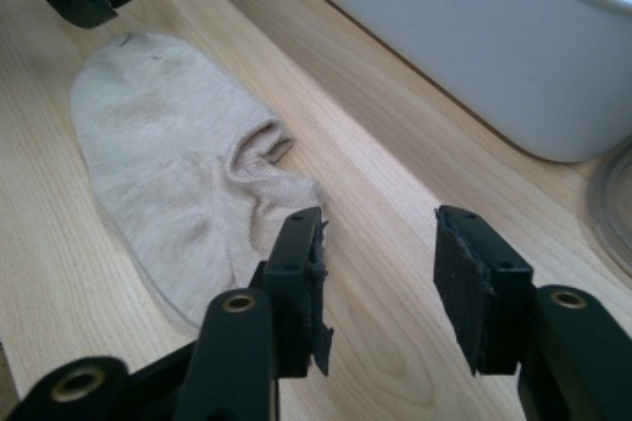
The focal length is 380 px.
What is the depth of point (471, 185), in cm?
17.1
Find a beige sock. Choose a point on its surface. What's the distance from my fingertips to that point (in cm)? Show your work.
Where the fingertips would meet: pixel (377, 232), depth ≈ 11.2 cm
Beige sock: pixel (183, 141), depth ≈ 19.0 cm
Forward = object depth − fingertip depth = 19.0 − 11.2 = 7.8 cm
Right of the fingertips ≈ -9.0 cm
Down from the fingertips ≈ -4.1 cm
Total distance = √(forward² + right² + down²) = √(7.8² + (-9.0)² + (-4.1)²) = 12.6 cm
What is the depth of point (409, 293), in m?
0.15
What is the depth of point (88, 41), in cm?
22.9
